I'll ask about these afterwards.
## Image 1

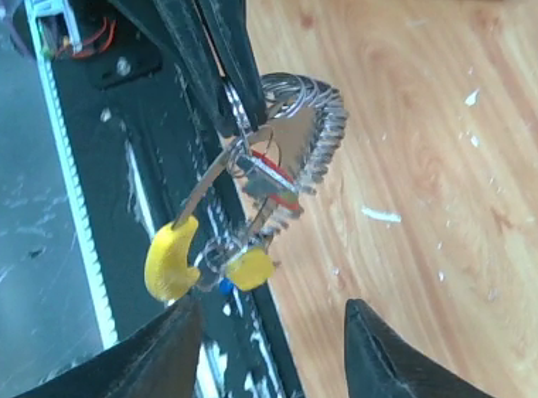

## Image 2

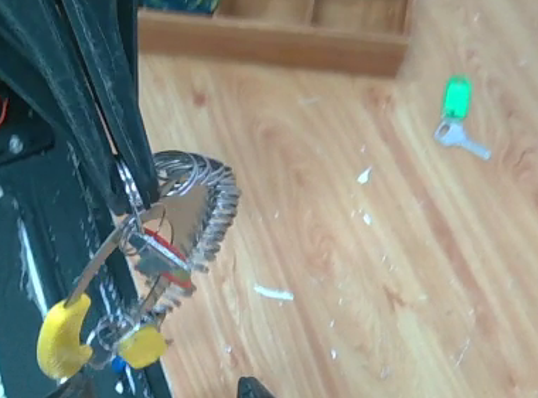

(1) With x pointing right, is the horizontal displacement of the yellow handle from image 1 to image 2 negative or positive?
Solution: Negative
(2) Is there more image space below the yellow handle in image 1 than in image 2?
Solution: Yes
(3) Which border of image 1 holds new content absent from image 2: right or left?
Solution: Left
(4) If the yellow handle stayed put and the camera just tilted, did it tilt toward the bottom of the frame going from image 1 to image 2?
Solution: No
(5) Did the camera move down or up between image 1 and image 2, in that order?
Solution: Up
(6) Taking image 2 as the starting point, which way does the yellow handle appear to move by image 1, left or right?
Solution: Right
